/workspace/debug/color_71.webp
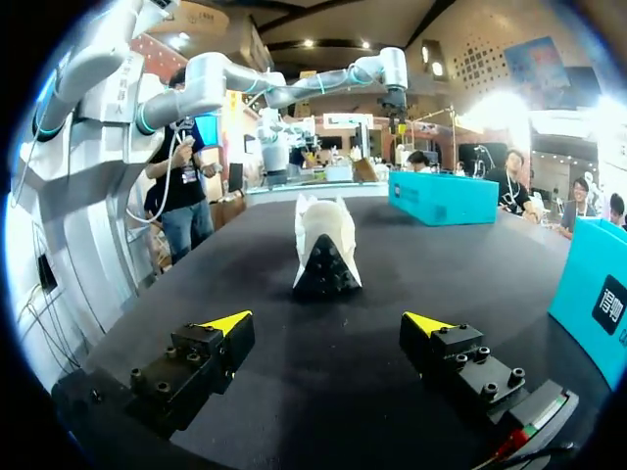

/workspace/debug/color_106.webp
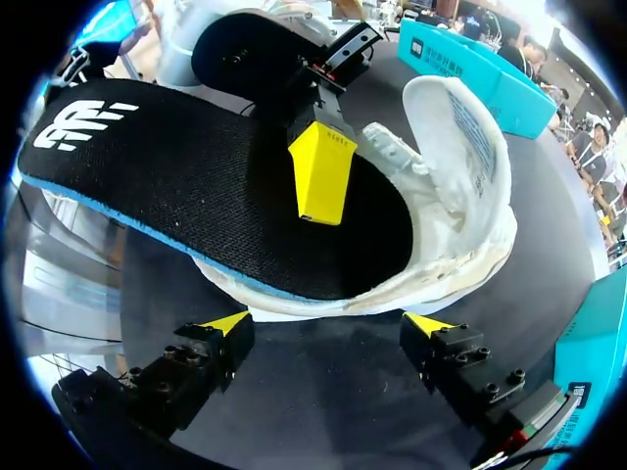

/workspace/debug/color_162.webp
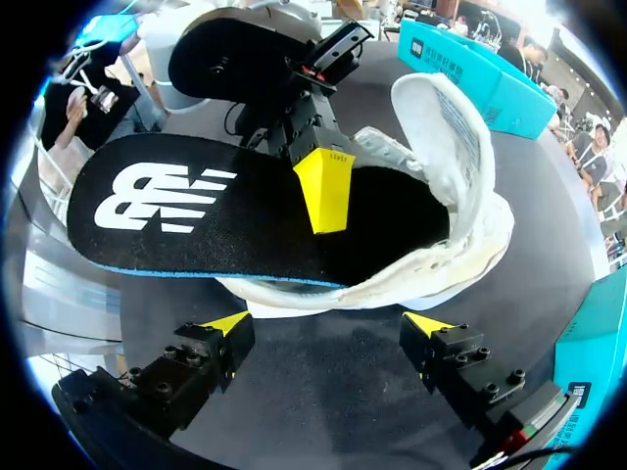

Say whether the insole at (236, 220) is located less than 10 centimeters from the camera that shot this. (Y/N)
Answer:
Y
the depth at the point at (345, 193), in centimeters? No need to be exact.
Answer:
~10 centimeters
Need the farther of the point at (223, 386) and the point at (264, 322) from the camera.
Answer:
the point at (264, 322)
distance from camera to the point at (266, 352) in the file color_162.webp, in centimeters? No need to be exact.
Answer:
~17 centimeters
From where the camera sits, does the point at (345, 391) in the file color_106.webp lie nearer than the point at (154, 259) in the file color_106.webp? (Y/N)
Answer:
Y
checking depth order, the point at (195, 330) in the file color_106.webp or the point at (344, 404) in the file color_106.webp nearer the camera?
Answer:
the point at (195, 330) in the file color_106.webp
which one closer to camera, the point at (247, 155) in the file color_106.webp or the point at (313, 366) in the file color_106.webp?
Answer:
the point at (247, 155) in the file color_106.webp
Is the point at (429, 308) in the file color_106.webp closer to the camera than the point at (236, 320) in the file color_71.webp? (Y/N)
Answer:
N
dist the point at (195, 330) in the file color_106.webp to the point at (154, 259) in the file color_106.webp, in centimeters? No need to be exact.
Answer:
~23 centimeters
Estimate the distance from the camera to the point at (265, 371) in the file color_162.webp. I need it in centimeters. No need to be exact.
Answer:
~16 centimeters
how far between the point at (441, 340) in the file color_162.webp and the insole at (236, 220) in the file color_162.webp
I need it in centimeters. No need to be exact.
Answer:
~9 centimeters
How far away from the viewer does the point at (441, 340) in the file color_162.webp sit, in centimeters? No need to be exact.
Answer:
~6 centimeters
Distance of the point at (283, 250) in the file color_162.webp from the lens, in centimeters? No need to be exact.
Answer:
~8 centimeters
